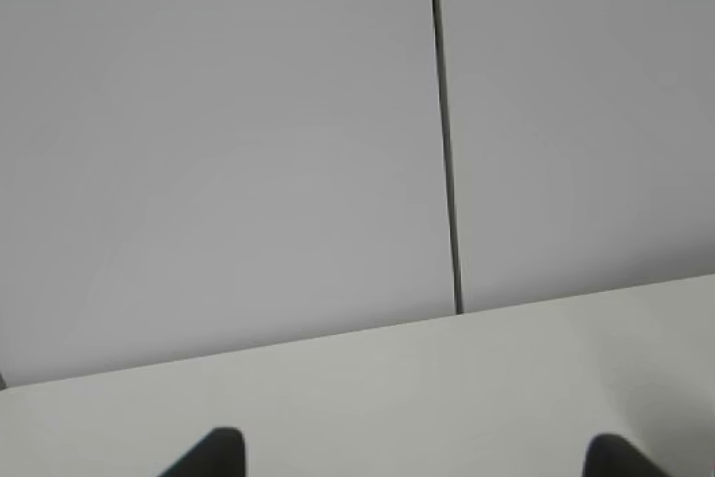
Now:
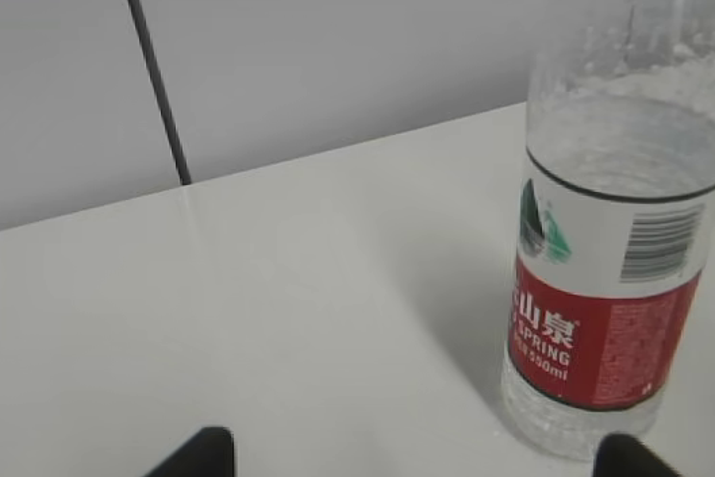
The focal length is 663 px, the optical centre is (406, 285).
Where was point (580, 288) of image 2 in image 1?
out of view
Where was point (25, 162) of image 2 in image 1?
[361, 289]
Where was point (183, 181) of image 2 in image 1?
[457, 311]
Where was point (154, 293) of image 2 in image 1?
[444, 393]
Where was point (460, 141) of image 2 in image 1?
[681, 299]
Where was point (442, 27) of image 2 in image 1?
[673, 208]
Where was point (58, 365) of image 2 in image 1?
[386, 434]
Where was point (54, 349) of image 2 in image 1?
[382, 422]
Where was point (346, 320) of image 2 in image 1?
[584, 435]
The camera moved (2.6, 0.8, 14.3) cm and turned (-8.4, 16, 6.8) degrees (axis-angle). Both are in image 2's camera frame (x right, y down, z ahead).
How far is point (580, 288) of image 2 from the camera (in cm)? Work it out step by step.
In image 1: out of view, so can't triangulate
Depth ≈ 20.2 cm
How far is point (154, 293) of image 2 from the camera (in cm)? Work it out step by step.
In image 1: (444, 393)
Lens distortion: small
With the camera's turn undone = (444, 393) rotated by (8.4, -16, -6.8) degrees = (264, 302)
Parallax in x = 264 - 154 = 110 px
Pixels from centre = 264 - 406 = -142 px
Depth = (focal length × move right - pixels from centre × move ahead) / parallax = (663 × 2.6 - (-142) × 14.3) / 110 = (1723.8 - (-2030.6)) / 110 = 3754.4 / 110 = 34.1 cm
